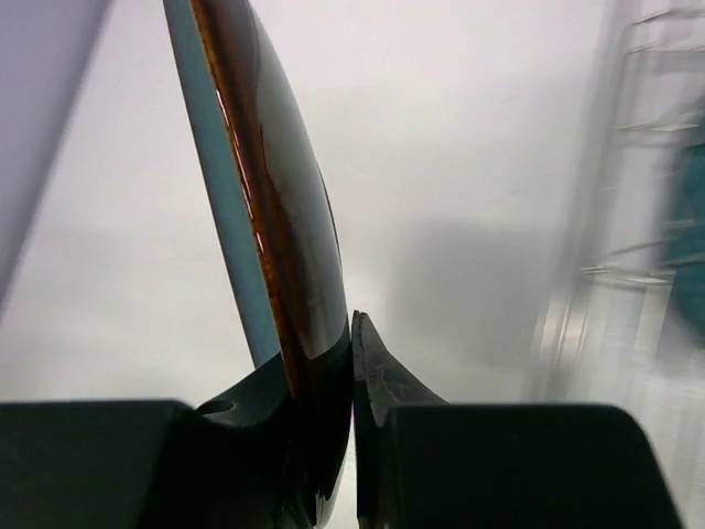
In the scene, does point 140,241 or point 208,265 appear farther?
point 140,241

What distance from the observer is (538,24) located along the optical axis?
375 millimetres

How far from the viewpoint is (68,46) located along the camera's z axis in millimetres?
678

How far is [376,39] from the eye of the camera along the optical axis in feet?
1.46

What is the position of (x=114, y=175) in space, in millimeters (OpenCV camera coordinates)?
(-319, -122, 572)

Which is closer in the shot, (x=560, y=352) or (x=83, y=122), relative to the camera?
(x=560, y=352)

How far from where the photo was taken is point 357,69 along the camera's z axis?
44.6cm

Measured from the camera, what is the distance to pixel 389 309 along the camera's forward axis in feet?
1.22

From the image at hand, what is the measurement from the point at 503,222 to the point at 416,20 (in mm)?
232

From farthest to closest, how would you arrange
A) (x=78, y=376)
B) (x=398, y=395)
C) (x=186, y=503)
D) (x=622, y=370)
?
(x=78, y=376) > (x=622, y=370) > (x=398, y=395) > (x=186, y=503)

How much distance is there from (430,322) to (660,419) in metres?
0.17

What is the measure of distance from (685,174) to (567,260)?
92 mm

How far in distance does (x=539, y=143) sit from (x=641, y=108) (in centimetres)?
7.5

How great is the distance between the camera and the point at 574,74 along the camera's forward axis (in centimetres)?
35.3

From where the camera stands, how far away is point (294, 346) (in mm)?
88

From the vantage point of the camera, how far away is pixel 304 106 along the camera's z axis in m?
0.46

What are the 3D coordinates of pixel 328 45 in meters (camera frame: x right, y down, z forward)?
(-0.028, -0.241, 0.471)
